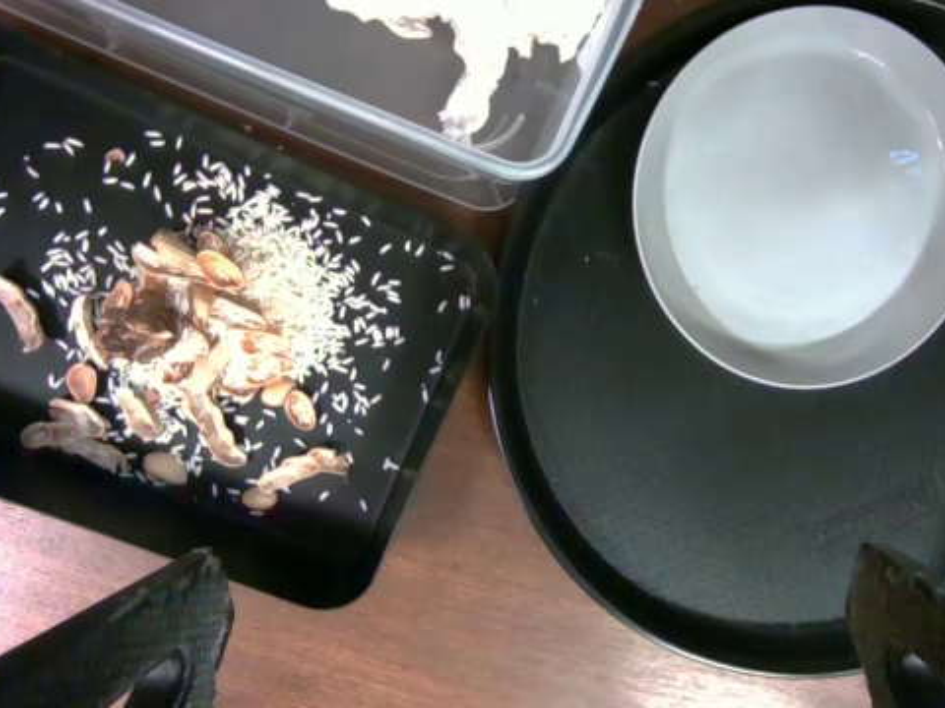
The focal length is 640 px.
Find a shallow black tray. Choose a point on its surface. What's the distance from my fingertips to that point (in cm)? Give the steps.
Where the fingertips would meet: at (539, 582), depth ≈ 9.5 cm
Shallow black tray: at (300, 551), depth ≈ 32.4 cm
Ahead = object depth - fingertip depth = 32.4 - 9.5 = 22.9 cm
Right of the fingertips ≈ -12.4 cm
Down from the fingertips ≈ 6.6 cm
Distance = √(ahead² + right² + down²) = √(22.9² + (-12.4)² + 6.6²) = 26.9 cm
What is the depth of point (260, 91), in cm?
28.6
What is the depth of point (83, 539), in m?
0.317
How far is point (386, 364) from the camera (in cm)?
32.0
